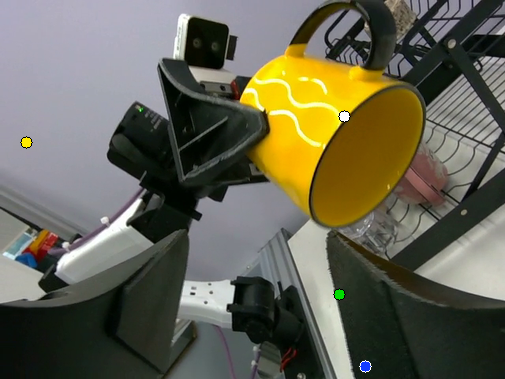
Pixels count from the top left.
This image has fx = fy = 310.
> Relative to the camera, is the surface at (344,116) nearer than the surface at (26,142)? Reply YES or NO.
YES
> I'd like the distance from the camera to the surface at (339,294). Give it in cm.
It's about 13.3 cm away.
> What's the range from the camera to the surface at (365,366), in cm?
Maybe 10.0 cm.
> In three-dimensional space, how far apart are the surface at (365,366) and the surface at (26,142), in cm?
roughly 77.6 cm
